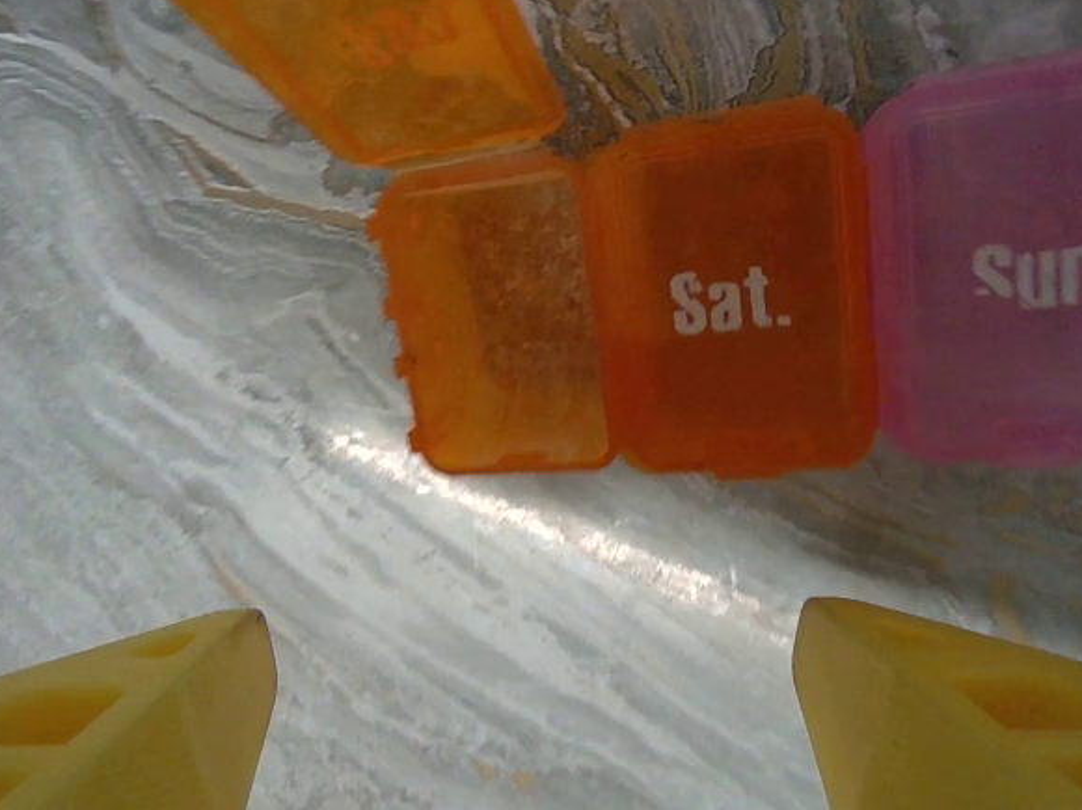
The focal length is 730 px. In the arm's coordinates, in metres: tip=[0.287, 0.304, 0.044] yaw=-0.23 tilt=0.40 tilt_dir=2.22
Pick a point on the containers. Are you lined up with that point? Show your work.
Containers: pixel (730, 289)
Where the gripper would land: (583, 552)
Error right in the image ≈ 0.023 m
Error up in the image ≈ 0.045 m
Image right, in the arm's axes = (cos(yaw), sin(yaw)) = (cos(-0.23), sin(-0.23)) = (0.974, -0.228)
Image up, in the arm's axes = (-sin(yaw), cos(yaw)) = (0.228, 0.974)
Move = error right × image right + error up × image up = 0.023 × (0.974, -0.228) + 0.045 × (0.228, 0.974) = (0.033, 0.039) m
Target = tip + move = (0.287, 0.304) + (0.033, 0.039) = (0.320, 0.343) m
Length of the move = √(0.033² + 0.039²) = 0.051 m
Lined up (within 0.02 m)? 0.051 ≥ 0.02, so no
